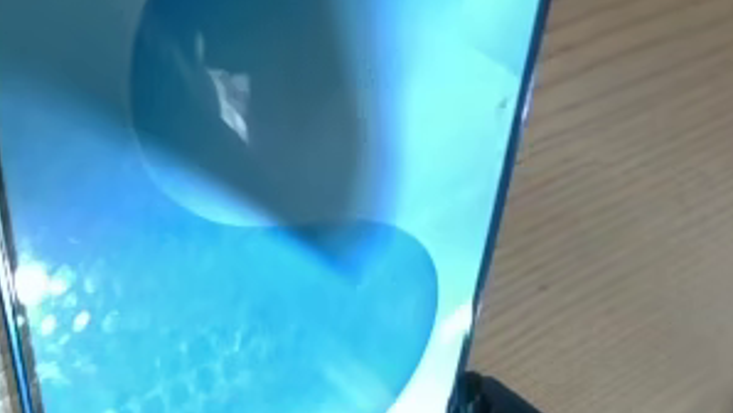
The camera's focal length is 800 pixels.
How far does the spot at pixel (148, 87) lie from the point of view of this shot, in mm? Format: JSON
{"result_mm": 76}
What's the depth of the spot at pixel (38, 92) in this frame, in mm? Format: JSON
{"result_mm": 69}
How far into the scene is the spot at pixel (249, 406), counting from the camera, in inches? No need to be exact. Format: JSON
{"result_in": 5}
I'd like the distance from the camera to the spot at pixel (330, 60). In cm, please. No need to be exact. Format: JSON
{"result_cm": 9}
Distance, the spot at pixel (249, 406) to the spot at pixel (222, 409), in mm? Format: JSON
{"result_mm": 5}
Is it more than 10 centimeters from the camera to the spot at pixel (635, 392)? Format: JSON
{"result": true}
